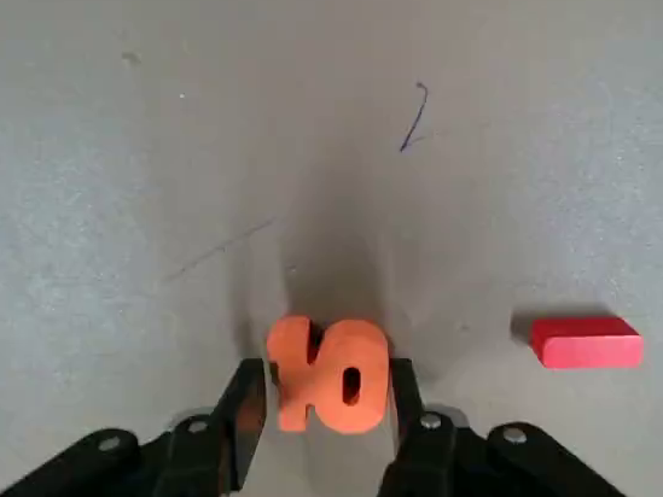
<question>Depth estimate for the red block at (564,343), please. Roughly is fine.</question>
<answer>The depth is 6 inches.</answer>
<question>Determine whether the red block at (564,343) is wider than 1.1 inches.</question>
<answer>no</answer>
